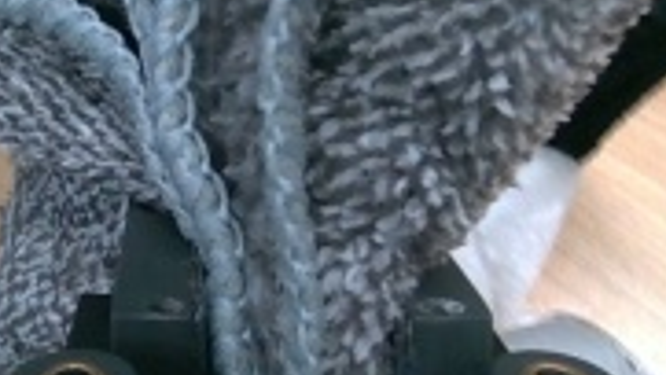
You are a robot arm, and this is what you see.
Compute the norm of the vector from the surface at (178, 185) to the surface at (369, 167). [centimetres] 2 centimetres.
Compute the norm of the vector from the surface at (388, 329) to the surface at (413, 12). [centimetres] 3 centimetres.
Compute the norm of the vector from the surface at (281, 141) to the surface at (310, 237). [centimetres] 1 centimetre.
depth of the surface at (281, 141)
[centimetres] 8 centimetres.
